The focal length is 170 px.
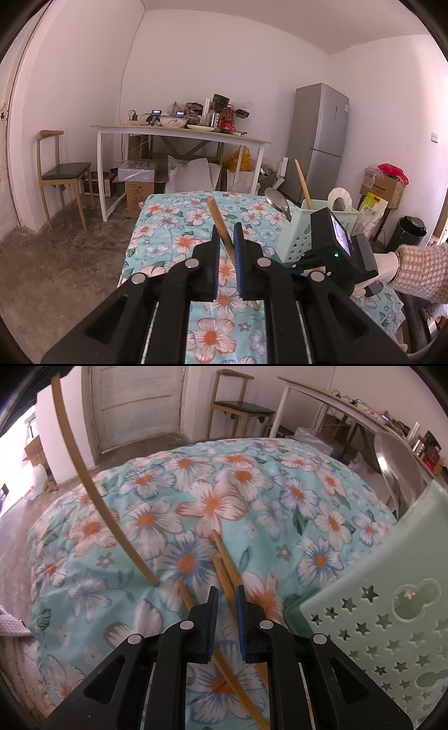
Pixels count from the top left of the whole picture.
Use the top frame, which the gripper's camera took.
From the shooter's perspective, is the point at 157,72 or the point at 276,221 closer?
the point at 276,221

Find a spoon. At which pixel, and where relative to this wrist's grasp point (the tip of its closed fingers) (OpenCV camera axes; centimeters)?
(278,203), offset (10.5, -0.8, 18.4)

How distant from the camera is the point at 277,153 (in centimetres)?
230.0

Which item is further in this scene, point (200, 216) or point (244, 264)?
point (200, 216)

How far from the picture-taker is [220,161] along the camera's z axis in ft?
5.684

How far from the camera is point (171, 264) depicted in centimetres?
26.2

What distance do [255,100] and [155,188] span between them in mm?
1682

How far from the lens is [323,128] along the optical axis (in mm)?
1747

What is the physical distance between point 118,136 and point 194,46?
155.0 cm

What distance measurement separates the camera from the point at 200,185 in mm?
1548

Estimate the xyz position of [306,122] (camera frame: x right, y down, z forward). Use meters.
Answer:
(1.056, -0.850, 1.911)

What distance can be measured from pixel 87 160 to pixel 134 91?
1.087 metres

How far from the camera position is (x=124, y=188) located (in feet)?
5.284

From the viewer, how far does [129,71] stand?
1.668 meters

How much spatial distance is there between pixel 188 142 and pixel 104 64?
1451 mm

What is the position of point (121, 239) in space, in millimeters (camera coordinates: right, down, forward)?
(-675, 335, 959)

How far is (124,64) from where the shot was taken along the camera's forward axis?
61.87 inches

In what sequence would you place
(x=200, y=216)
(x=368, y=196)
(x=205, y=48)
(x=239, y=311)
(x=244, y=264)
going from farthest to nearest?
(x=205, y=48), (x=368, y=196), (x=200, y=216), (x=239, y=311), (x=244, y=264)
